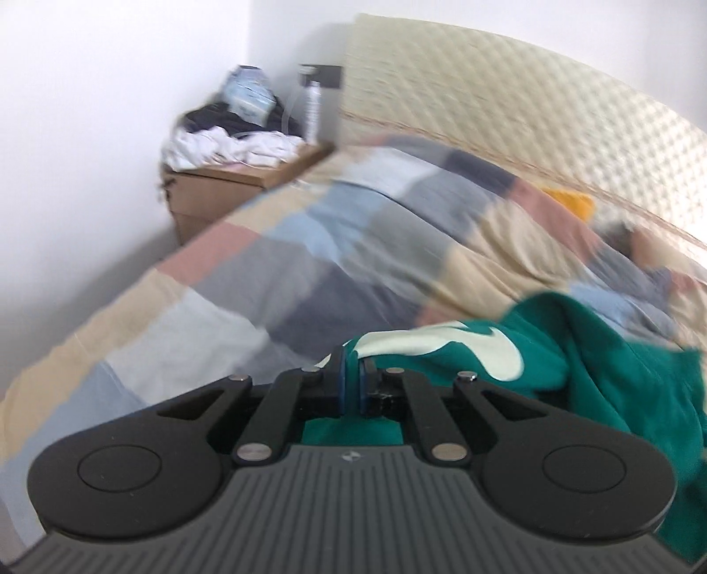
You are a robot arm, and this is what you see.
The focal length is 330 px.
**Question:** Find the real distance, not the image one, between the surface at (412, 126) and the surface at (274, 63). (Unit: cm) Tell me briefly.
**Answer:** Straight line: 62.6 cm.

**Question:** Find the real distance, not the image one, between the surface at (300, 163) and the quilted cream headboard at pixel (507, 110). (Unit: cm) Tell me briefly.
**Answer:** Straight line: 65.3 cm.

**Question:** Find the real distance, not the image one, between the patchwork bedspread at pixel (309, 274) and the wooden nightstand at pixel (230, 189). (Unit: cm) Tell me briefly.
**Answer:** Straight line: 50.6 cm.

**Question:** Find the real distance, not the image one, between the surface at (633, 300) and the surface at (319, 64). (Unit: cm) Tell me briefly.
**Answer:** Straight line: 120.0 cm.

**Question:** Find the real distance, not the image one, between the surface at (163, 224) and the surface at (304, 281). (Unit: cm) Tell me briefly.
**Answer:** Straight line: 79.4 cm.

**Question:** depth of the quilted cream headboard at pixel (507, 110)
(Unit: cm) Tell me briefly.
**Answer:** Roughly 79.4 cm from the viewpoint.

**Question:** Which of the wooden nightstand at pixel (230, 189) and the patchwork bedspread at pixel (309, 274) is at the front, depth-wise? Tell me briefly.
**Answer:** The patchwork bedspread is nearer.

